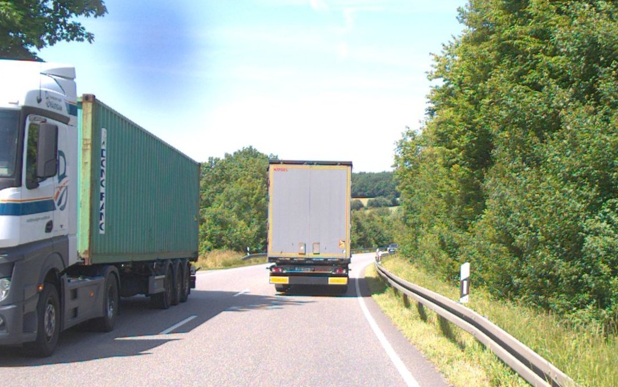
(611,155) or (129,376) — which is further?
(611,155)

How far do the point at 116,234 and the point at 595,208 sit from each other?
8.20 m

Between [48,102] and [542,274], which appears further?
[542,274]

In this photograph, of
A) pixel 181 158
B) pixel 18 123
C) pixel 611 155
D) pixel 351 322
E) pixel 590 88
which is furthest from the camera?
pixel 181 158

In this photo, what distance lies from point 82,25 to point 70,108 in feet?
28.6

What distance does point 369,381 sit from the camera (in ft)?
35.1

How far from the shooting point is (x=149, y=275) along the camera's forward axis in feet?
73.6

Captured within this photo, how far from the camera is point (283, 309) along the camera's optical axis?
22.9 meters

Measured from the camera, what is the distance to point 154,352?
13397 millimetres

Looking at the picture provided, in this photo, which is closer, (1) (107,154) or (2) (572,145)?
(2) (572,145)

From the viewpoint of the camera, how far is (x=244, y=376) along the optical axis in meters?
10.9

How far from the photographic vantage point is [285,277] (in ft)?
91.1

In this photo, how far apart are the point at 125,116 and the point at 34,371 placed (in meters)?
6.81

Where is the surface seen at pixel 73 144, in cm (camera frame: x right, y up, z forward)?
(-327, 64, 1316)

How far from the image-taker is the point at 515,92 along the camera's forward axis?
62.2 feet

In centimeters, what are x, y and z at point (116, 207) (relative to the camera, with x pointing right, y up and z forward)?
(-341, -23, 1676)

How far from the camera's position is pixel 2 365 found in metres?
11.8

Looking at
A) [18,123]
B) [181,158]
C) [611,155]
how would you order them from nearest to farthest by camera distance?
[18,123]
[611,155]
[181,158]

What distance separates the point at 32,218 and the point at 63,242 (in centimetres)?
80

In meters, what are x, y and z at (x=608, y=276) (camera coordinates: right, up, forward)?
(4.34, -1.14, 13.45)

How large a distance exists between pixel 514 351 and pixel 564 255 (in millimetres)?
5691

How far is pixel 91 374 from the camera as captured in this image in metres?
11.0

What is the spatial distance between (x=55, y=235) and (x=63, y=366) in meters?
2.04
